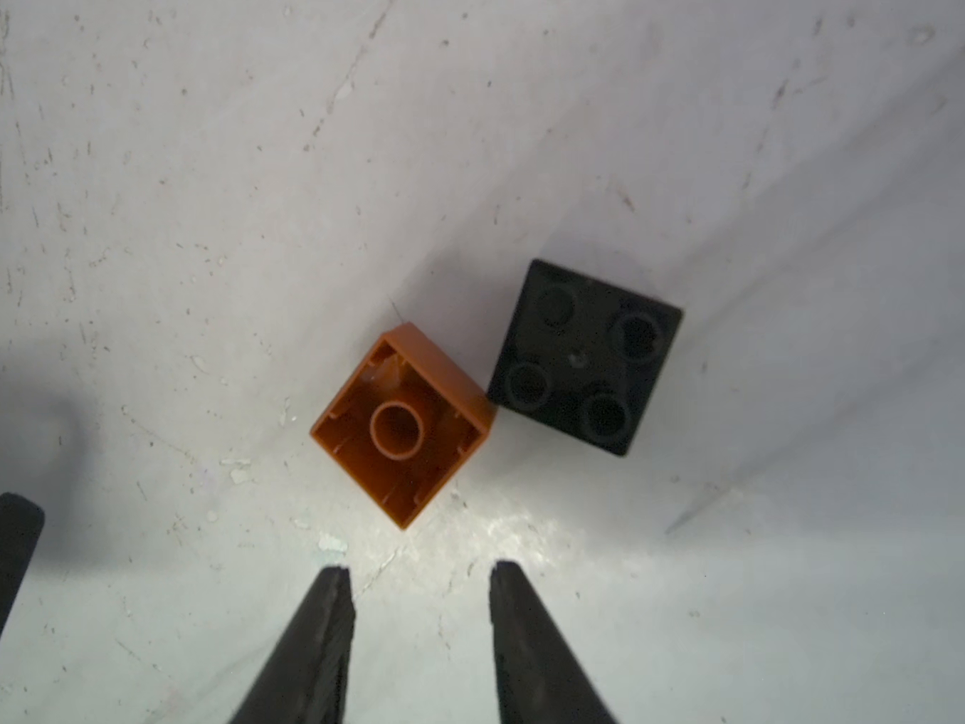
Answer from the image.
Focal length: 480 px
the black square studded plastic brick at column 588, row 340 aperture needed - 3.1 cm
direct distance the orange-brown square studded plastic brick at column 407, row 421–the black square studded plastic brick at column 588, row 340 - 4.6 cm
